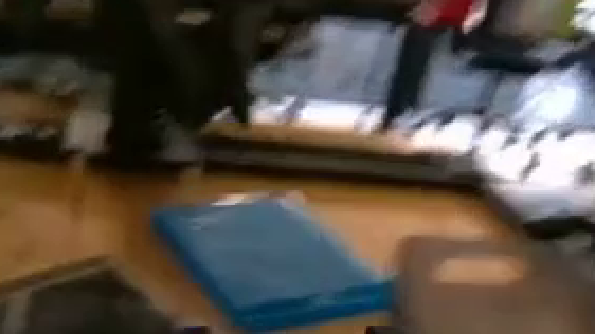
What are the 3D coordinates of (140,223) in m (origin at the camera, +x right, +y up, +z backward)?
(-0.127, -0.045, -0.544)

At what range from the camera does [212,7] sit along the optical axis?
43.8cm

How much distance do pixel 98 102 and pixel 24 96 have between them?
8.9cm

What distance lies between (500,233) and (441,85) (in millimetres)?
2938

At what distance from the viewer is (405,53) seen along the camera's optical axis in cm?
325.8

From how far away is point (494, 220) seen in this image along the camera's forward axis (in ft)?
2.277

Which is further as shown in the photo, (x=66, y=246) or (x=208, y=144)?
(x=208, y=144)

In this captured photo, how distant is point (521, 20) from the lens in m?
2.438

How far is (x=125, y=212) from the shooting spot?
55.7 cm

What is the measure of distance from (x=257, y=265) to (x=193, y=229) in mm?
64

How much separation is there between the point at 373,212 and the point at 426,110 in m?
2.976

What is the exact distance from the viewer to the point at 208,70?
42.9 cm

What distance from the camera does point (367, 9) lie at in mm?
1139

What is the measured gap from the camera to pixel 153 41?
387 millimetres

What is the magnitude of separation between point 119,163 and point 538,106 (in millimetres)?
3295

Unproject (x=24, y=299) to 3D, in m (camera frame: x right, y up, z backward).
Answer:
(-0.174, -0.084, -0.418)

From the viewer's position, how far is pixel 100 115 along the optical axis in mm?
674

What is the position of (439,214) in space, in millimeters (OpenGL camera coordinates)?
(135, -48, -683)

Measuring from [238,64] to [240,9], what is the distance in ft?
0.123

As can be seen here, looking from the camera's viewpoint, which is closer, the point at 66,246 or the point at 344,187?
the point at 66,246
